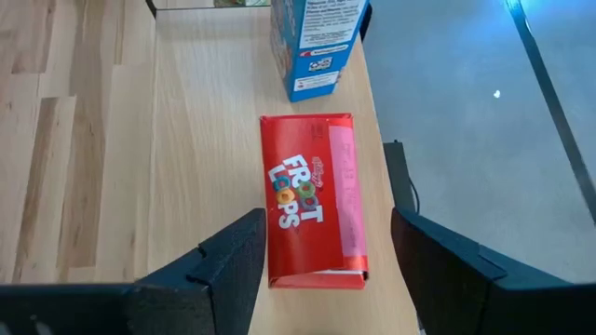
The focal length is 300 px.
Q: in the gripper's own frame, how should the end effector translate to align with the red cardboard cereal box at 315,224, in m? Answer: Slide 0.006 meters left and 0.005 meters down.
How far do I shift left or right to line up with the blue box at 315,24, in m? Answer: It comes to 0.004 meters left.
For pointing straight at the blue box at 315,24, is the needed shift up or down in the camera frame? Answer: Up, as the camera sees it.
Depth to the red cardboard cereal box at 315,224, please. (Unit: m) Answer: 0.115 meters.
